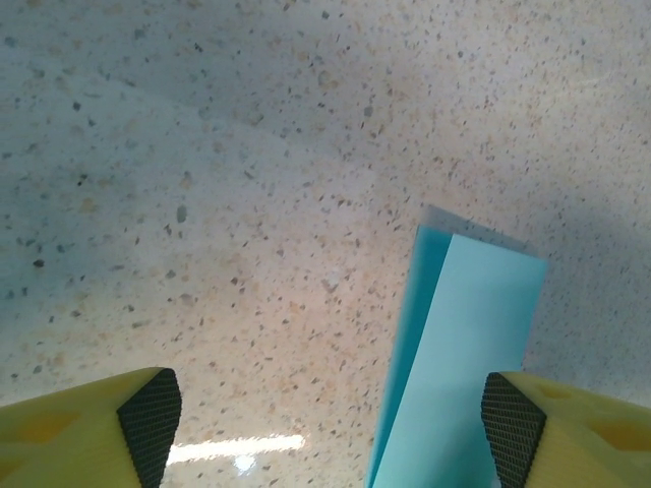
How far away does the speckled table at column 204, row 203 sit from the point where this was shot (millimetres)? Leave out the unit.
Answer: 133
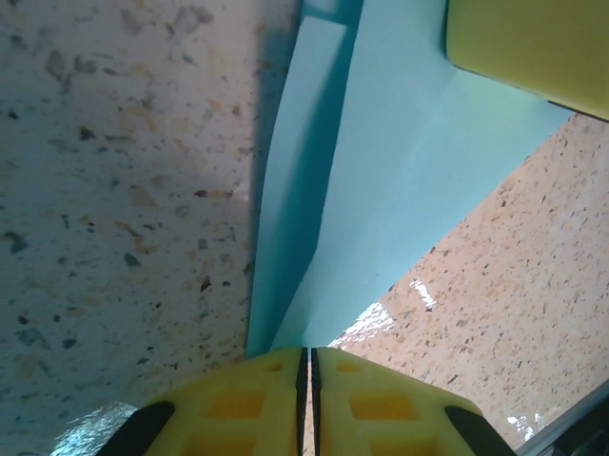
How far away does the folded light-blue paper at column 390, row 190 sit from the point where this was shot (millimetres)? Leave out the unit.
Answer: 91
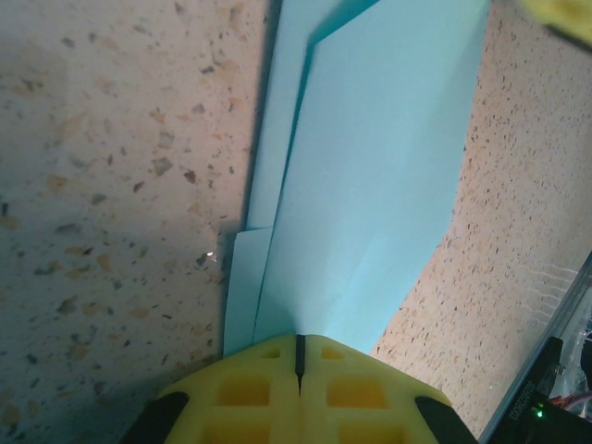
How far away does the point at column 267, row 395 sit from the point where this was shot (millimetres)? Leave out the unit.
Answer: 69
